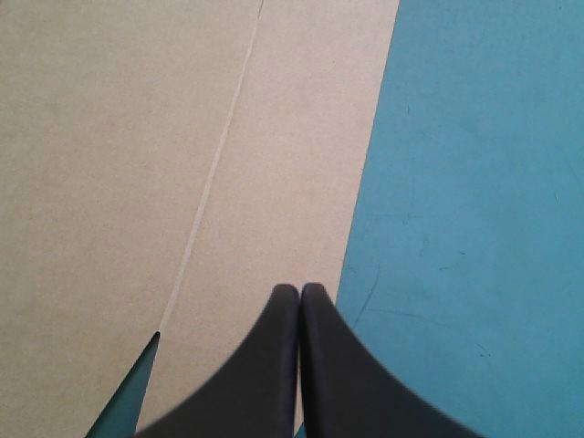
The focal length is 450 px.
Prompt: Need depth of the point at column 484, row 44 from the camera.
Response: 344mm.

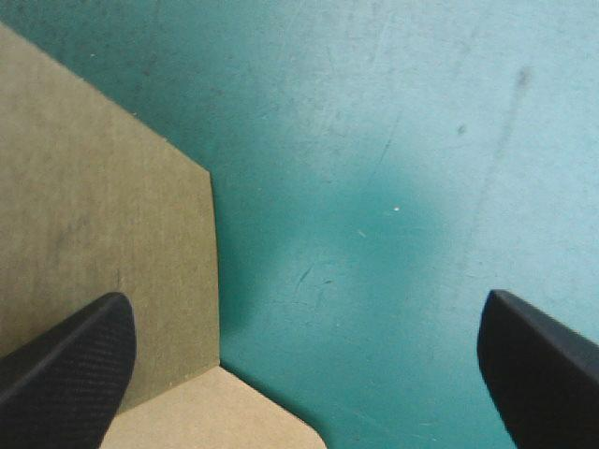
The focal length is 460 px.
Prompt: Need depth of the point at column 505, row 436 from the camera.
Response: 246mm.

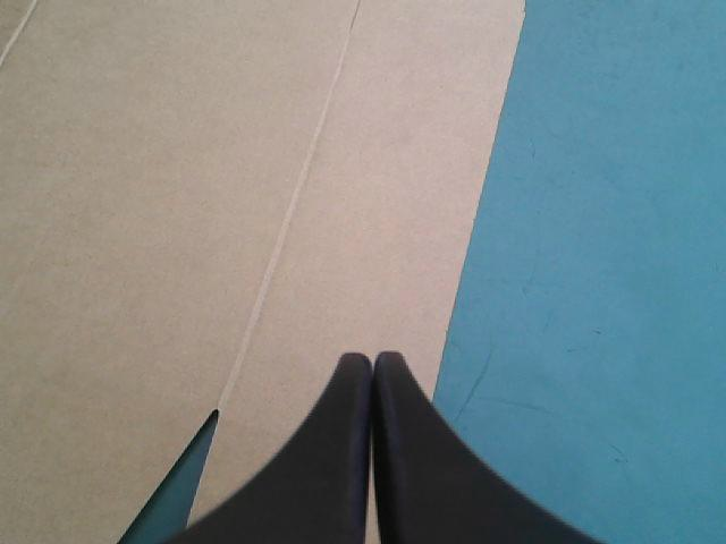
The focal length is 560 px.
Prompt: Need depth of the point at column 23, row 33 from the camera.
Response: 325mm.

